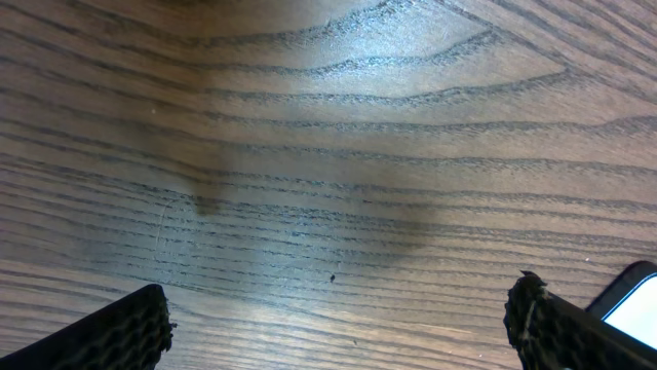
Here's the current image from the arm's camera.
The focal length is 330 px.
> Looking at the wrist camera feed, what's the up/down separation between the phone and the gripper's pointing line in cm?
The phone is 5.0 cm down.
> How far ahead, along the approach direction, is the phone from the gripper fingers in cm?
Looks like 4.7 cm.
> Does reaching the phone mean moving the hand left or right?
The phone? right.
